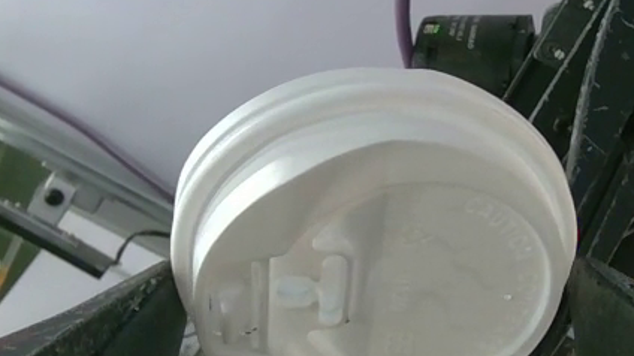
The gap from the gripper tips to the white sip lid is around 2.2 cm.
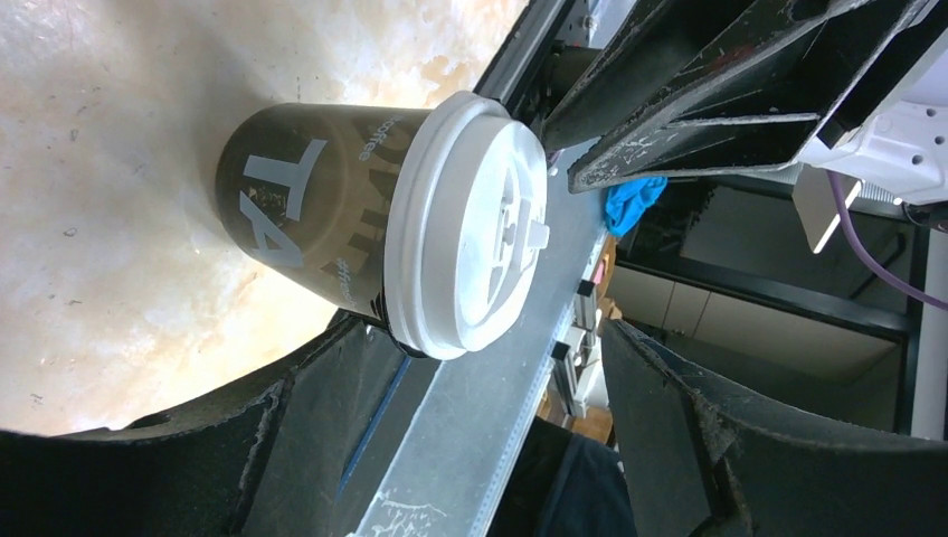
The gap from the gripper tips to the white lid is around 3.4 cm.
